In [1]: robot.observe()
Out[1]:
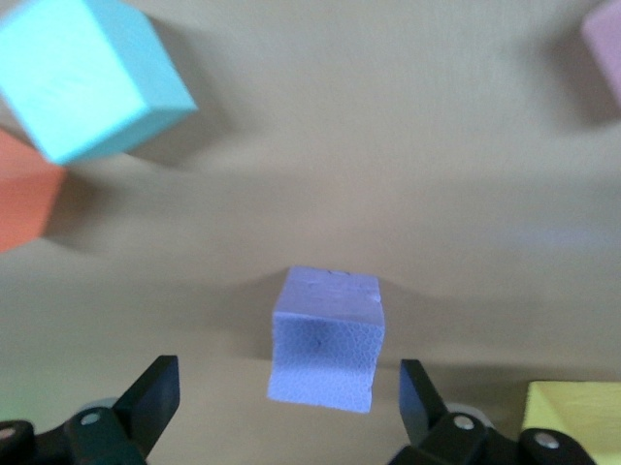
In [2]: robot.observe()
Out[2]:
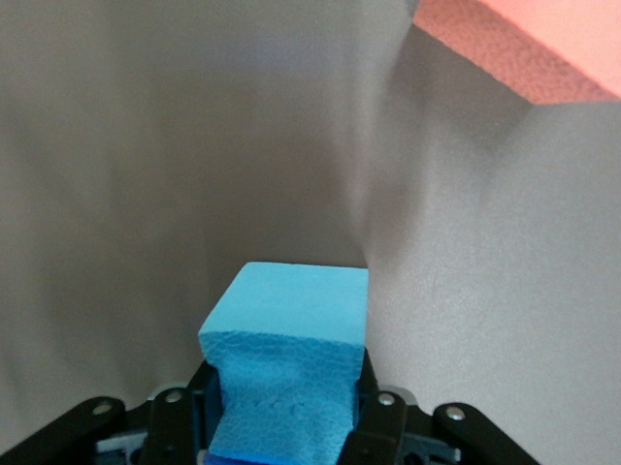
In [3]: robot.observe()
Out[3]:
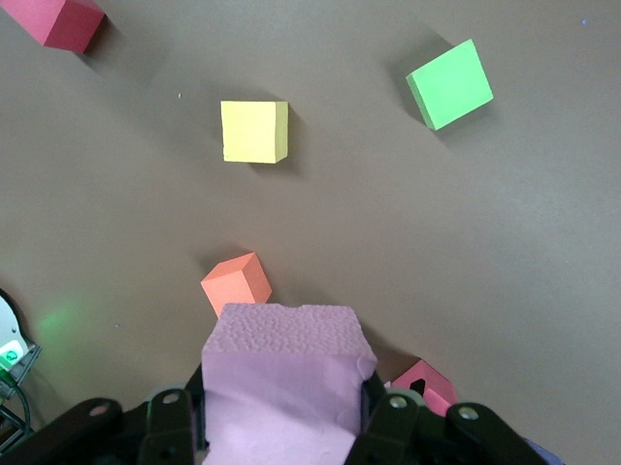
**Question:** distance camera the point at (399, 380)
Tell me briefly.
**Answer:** Roughly 52.3 cm.

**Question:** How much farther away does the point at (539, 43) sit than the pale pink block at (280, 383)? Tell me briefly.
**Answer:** by 26.3 cm

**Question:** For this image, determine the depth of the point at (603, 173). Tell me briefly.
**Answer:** The depth is 41.3 cm.

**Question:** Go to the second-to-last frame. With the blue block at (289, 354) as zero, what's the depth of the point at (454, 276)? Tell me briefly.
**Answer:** 4.7 cm.

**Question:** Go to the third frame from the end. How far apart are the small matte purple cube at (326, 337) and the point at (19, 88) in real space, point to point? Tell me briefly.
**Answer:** Just about 18.4 cm.

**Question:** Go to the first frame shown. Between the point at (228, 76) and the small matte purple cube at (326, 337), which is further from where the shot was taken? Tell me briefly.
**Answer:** Looks like the point at (228, 76).

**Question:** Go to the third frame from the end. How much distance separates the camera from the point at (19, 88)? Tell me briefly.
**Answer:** 17.0 cm or so.

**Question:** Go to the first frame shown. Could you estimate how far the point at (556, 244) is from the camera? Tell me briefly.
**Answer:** Looks like 22.9 cm.

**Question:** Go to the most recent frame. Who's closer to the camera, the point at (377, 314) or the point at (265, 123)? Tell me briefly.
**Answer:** That's the point at (265, 123).

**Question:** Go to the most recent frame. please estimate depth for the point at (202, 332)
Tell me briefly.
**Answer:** Its depth is about 57.0 cm.

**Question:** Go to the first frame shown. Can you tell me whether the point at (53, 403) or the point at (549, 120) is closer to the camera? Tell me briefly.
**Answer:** It looks like the point at (549, 120) is nearer.

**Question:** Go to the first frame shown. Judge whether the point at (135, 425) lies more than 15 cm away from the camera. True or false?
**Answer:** false

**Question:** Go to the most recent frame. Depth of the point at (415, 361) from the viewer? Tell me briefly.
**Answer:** Its depth is about 52.7 cm.

